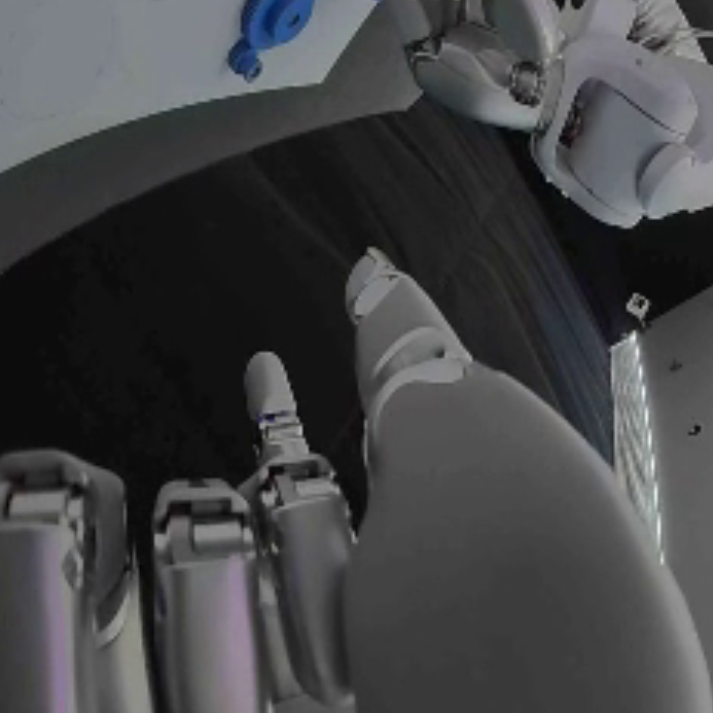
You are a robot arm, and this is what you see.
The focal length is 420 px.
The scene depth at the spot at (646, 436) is 1.86m.
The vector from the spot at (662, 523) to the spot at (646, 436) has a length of 0.54m.
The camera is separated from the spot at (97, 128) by 0.22m.
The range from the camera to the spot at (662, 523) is 1.43m.
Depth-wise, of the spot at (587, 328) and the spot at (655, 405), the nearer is the spot at (655, 405).
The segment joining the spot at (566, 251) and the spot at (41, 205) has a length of 2.78m.
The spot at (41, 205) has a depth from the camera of 0.23m.
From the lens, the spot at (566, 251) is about 2.49m away.
